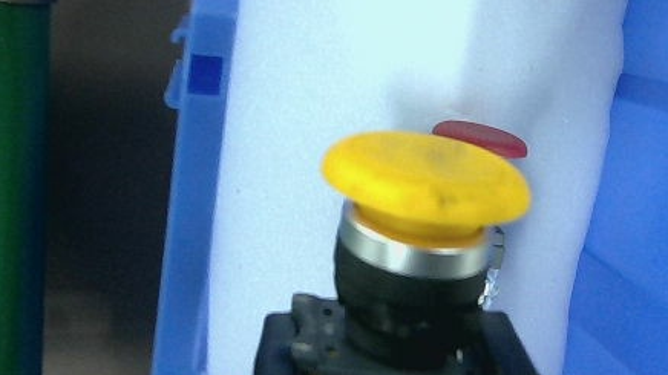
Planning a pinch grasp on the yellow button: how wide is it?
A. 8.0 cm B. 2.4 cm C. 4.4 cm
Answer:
C
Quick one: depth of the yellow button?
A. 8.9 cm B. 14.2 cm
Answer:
B
